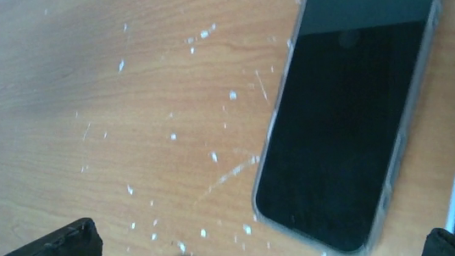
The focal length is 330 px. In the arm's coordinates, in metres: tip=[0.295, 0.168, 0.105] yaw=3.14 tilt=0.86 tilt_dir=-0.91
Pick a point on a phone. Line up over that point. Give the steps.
Phone: at (336, 137)
Spot straight below the gripper: (364, 211)
Error right in the picture ≈ -0.013 m
Error up in the picture ≈ 0.037 m
Picture right, in the arm's axes = (cos(yaw), sin(yaw)) = (cos(3.14), sin(3.14)) = (-1.000, 0.002)
Picture up, in the arm's axes = (-sin(yaw), cos(yaw)) = (-0.002, -1.000)
Move = error right · picture right + error up · picture up = -0.013 · (-1.000, 0.002) + 0.037 · (-0.002, -1.000) = (0.013, -0.037) m
New position = tip + move = (0.295, 0.168) + (0.013, -0.037) = (0.308, 0.131) m
Length of the move = √(0.013² + (-0.037)²) = 0.039 m
Lined up before moving (within 0.02 m)? 0.039 ≥ 0.02, so no
